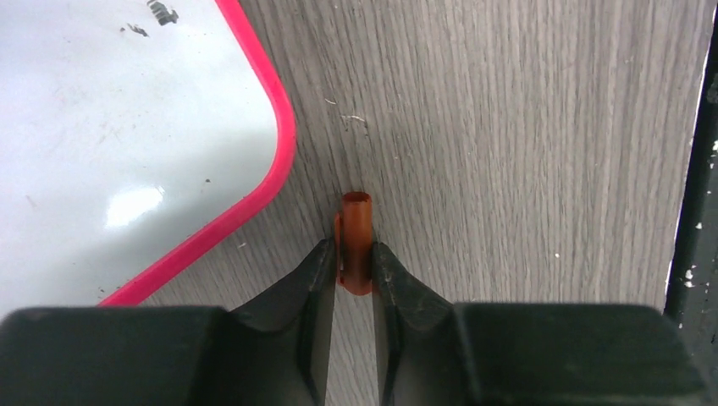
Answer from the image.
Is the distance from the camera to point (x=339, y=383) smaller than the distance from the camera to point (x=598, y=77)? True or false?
false

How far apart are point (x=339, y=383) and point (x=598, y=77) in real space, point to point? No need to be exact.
The real-world distance between point (x=339, y=383) and point (x=598, y=77) is approximately 174 mm.

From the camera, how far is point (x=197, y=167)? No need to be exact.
Seen from the camera, point (x=197, y=167) lies at a depth of 94 mm.

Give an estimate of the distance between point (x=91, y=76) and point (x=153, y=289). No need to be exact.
The Euclidean distance from point (x=91, y=76) to point (x=153, y=289) measures 50 mm.

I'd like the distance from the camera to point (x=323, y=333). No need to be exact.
From where the picture was taken, point (x=323, y=333) is about 101 mm away.

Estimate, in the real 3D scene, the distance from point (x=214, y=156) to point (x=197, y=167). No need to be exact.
The actual distance between point (x=214, y=156) and point (x=197, y=167) is close to 5 mm.

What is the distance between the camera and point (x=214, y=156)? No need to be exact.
From where the picture was taken, point (x=214, y=156) is about 96 mm away.

